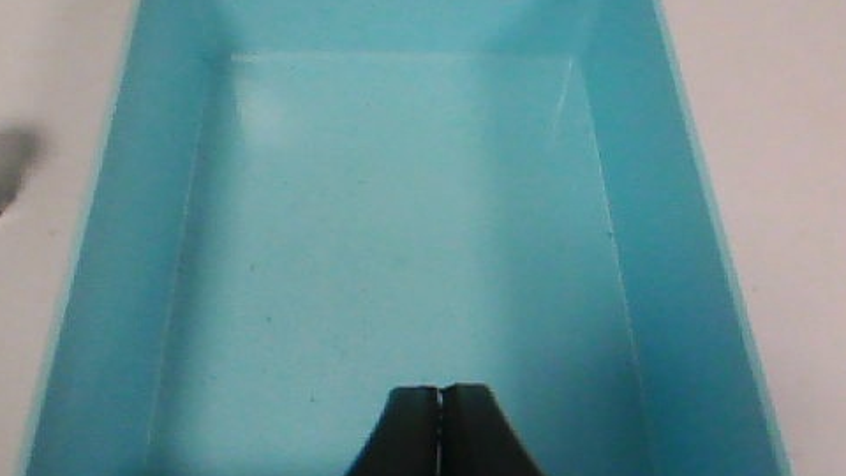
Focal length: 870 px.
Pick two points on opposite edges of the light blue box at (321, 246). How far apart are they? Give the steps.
Actual size: about 23.2 cm
Edge pixels: (80, 246), (723, 246)
Size in the image = 723 - 80 = 643 px
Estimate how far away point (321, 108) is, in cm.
47.7
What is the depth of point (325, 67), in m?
0.495
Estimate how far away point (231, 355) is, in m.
0.388
